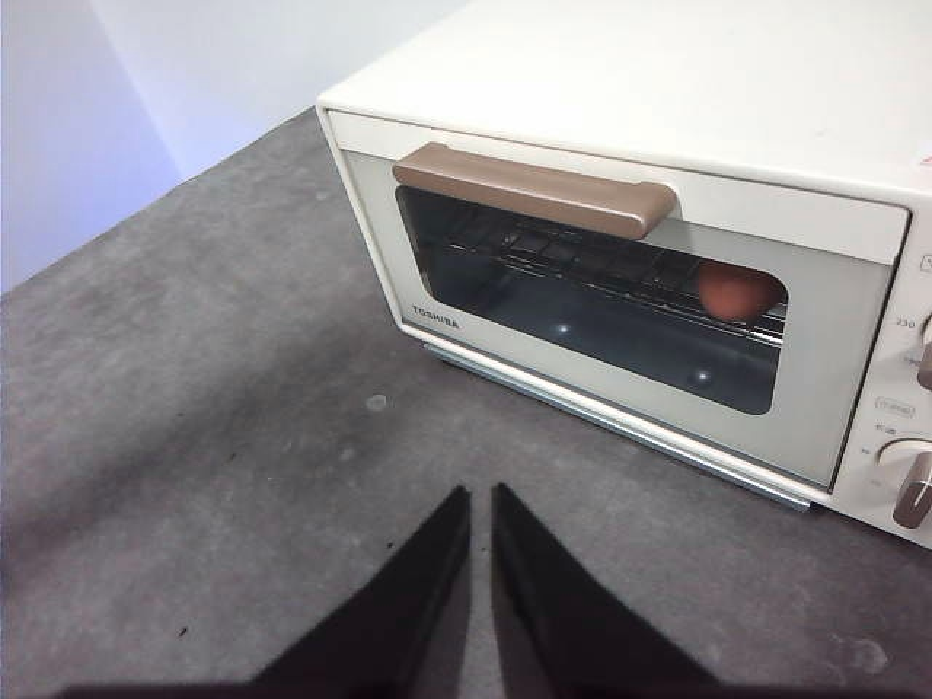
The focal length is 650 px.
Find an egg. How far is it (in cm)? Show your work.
Location: (736, 294)
Edges: (698, 287), (777, 303)
Size in pixels = √((777 − 698)² + (303 − 287)²) = 81 px
Physical size ≈ 3.9 cm
Depth = focal length × physical size / size in pixels = 650 × 3.9 / 81 = 31.3 cm
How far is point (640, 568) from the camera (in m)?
0.35
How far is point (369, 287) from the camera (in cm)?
57.9
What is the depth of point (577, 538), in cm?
36.8
